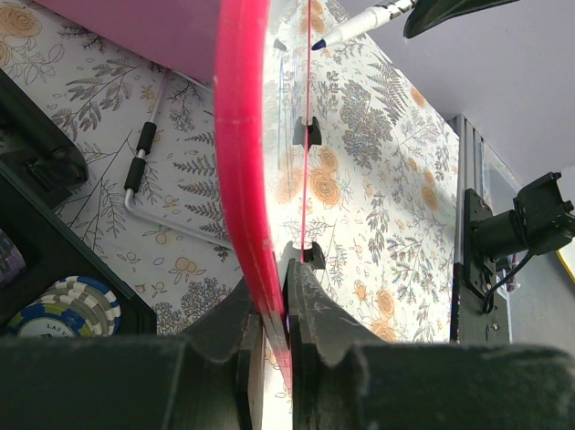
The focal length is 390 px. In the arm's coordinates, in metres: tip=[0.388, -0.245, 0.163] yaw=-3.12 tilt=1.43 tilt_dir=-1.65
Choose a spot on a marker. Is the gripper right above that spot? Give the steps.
Marker: pixel (349, 32)
Spot straight below the gripper: (149, 343)
Offset right in the image ≈ 0.010 m
Offset up in the image ≈ 0.110 m
Image right, in the arm's axes = (cos(yaw), sin(yaw)) = (cos(-3.12), sin(-3.12)) = (-1.000, -0.022)
Image up, in the arm's axes = (-sin(yaw), cos(yaw)) = (0.022, -1.000)
Move = offset right × image right + offset up × image up = 0.010 × (-1.000, -0.022) + 0.110 × (0.022, -1.000) = (-0.008, -0.110) m
Target = tip + move = (0.388, -0.245) + (-0.008, -0.110) = (0.380, -0.355) m
Length of the move = √((-0.008)² + (-0.110)²) = 0.110 m
Lined up (within 0.02 m)? 0.110 ≥ 0.02, so no
